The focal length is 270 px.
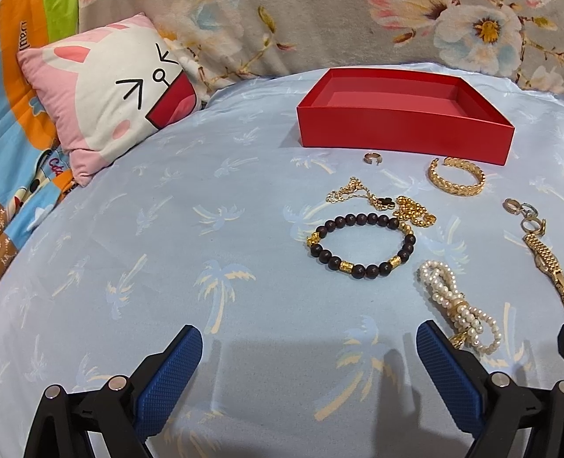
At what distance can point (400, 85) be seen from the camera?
1.321ft

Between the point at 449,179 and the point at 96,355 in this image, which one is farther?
the point at 449,179

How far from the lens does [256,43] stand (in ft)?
1.665

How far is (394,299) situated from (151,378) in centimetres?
12.7

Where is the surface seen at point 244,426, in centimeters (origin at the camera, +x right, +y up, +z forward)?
(-2.0, -9.2, 10.2)

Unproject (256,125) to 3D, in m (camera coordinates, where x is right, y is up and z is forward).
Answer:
(-0.041, 0.155, 0.387)

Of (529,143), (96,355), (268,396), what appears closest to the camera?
(268,396)

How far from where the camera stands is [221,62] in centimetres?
55.8

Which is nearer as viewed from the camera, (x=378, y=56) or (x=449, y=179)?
(x=449, y=179)

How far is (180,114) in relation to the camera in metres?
0.546

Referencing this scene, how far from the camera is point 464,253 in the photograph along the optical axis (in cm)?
15.2

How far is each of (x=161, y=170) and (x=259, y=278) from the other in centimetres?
24.5

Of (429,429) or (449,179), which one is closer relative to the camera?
(429,429)

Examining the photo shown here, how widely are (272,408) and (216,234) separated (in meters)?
0.138

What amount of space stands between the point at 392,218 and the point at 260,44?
54.1 centimetres

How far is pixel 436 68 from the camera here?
0.446 meters

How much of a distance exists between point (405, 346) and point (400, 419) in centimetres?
3.9

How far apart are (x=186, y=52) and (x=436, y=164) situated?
2.119 feet

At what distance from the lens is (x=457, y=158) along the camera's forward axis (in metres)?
0.229

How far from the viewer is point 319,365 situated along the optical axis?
0.398ft

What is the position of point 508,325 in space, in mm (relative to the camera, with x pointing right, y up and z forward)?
(128, -54, 107)

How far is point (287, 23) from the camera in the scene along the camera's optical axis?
1.499 ft

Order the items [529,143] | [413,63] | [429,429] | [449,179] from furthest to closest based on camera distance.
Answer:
[413,63] → [529,143] → [449,179] → [429,429]
